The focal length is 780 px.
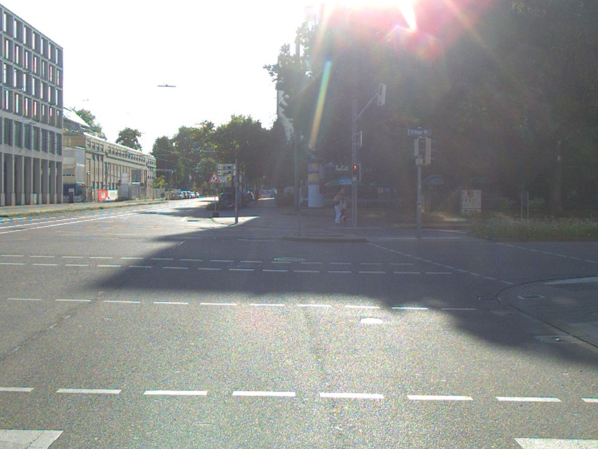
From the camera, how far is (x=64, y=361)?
7.34 m

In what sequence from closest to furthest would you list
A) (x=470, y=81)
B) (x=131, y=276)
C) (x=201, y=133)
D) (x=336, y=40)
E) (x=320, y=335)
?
(x=320, y=335) → (x=131, y=276) → (x=470, y=81) → (x=336, y=40) → (x=201, y=133)

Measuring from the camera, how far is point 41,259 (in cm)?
1756

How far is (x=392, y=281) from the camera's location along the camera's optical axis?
14.6 metres

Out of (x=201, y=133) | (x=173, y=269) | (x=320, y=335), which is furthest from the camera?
(x=201, y=133)

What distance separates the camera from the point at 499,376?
7058 millimetres

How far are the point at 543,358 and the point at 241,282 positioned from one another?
7.11m

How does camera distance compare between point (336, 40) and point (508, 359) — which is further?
point (336, 40)

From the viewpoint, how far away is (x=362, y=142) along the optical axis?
1772 inches

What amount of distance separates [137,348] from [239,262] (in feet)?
32.4

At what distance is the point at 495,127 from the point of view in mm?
42187

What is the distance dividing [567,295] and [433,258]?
723cm

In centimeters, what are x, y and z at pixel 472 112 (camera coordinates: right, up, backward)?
(1008, 616, -4518)

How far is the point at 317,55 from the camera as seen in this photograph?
4977 centimetres

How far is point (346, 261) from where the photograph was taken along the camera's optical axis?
18634mm

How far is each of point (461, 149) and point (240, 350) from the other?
4068cm

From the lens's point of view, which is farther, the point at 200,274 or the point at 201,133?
the point at 201,133

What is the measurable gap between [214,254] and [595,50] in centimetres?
3235

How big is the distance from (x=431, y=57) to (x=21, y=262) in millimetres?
34974

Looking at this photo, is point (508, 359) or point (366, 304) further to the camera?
point (366, 304)

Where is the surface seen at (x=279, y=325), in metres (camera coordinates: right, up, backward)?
(-0.23, -1.17, -9.56)

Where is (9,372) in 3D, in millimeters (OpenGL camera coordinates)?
(-2524, -1230, -6844)

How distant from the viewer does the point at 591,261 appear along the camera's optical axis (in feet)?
60.7
